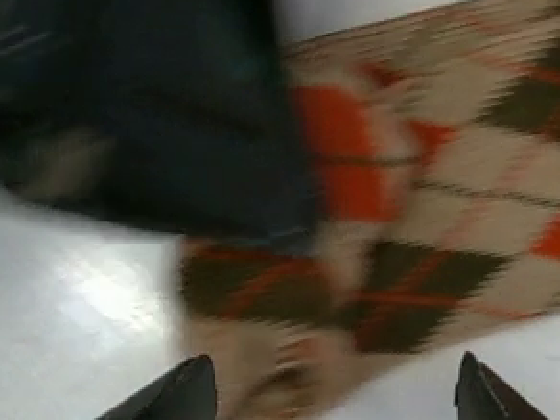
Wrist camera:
How far is the socks located at x=537, y=175 from me, looking through this camera?
=> 19.2 cm
Pick the farther one: the spot at pixel x=162, y=154 or the spot at pixel x=530, y=96.
=> The spot at pixel x=530, y=96
How far apart are the spot at pixel x=162, y=154 and the socks located at x=537, y=175 in real space, point to point?
=> 10.0 cm
Figure out the depth difference between the spot at pixel x=305, y=390 and the closer spot at pixel x=133, y=171
=> 4.2 cm
Estimate the distance from the camera to the spot at pixel x=394, y=14.
=> 20.8 cm
